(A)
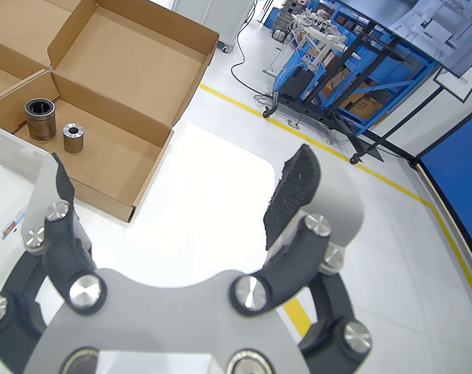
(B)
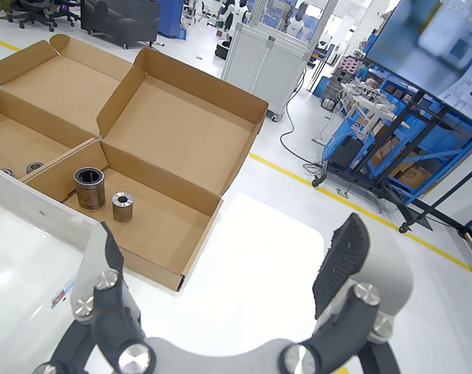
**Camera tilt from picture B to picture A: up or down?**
down

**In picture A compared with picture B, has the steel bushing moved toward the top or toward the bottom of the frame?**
toward the top

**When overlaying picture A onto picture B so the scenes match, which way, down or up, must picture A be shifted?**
down

